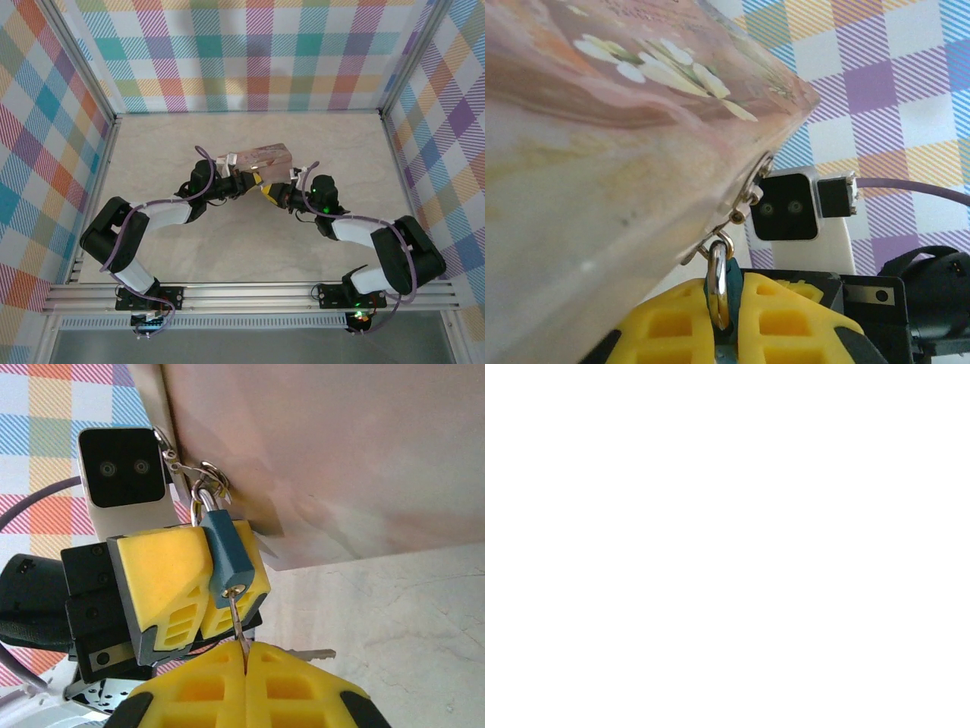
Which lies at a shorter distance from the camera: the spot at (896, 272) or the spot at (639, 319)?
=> spot at (639, 319)
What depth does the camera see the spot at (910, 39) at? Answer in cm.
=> 56.0
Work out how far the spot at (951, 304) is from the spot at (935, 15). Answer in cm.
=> 57.7
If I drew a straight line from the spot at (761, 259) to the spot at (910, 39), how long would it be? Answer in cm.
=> 54.3
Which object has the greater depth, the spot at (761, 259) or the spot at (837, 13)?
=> spot at (761, 259)
